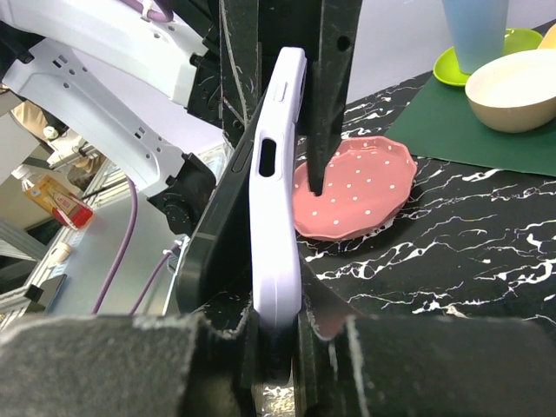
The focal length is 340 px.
measured depth of the surface at (367, 75): 65cm
range to the surface at (69, 258): 76cm
spatial distance the surface at (101, 135) to the phone at (217, 234): 37cm
how much farther the surface at (343, 195) is than the case at (276, 191): 39cm
